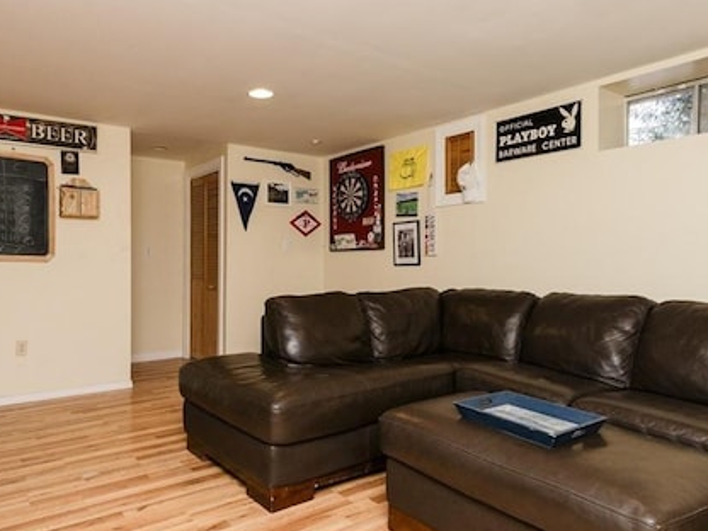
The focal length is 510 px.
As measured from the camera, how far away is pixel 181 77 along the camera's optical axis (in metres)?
2.98

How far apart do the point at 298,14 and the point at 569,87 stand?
1990 millimetres

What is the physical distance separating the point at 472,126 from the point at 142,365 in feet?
12.6

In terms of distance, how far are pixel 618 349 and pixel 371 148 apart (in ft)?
9.52

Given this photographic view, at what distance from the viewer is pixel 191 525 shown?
6.67 ft

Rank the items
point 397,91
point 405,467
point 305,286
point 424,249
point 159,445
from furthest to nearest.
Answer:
point 305,286 → point 424,249 → point 397,91 → point 159,445 → point 405,467

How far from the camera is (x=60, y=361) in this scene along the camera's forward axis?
3.82m

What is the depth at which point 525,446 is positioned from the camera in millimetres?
1681

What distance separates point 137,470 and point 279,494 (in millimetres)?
854

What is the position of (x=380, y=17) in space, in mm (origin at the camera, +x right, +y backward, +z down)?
(110, -2363, -1131)

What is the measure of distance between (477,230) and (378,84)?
1397mm

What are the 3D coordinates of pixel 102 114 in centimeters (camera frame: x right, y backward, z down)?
(-191, -370, -114)

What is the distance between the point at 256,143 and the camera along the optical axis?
4.76 meters

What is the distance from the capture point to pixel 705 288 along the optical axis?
2.94m

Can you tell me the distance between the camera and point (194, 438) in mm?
2718

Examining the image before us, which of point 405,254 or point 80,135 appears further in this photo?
point 405,254

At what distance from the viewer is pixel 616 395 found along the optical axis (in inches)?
95.8

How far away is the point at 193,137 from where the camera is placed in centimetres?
444

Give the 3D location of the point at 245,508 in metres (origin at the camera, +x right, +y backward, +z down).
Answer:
(-0.48, -2.21, 1.07)

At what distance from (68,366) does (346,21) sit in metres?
3.31

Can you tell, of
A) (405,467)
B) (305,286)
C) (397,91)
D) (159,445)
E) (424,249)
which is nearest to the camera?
(405,467)

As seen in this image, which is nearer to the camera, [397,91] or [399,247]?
[397,91]

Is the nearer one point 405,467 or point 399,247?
point 405,467
